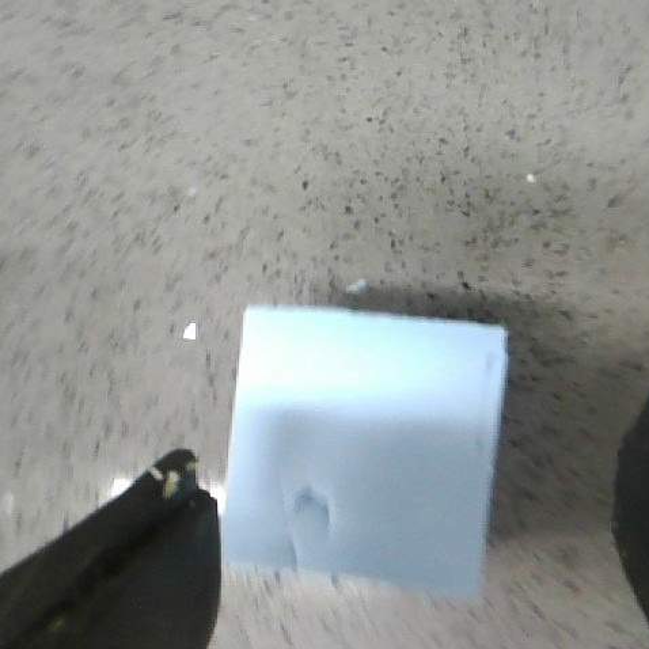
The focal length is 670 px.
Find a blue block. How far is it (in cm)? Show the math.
Position in the image: (367, 413)
Endpoints: (232, 433), (493, 461)
Size in pixels = sqrt((493 - 232)^2 + (461 - 433)^2) = 262 px
Real size ≈ 5.7 cm
Distance from the camera = focal length * real size / size in pixels = 670 * 5.7 / 262 = 14.6 cm
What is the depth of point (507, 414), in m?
0.204
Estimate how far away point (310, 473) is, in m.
0.145
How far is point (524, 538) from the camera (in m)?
0.200
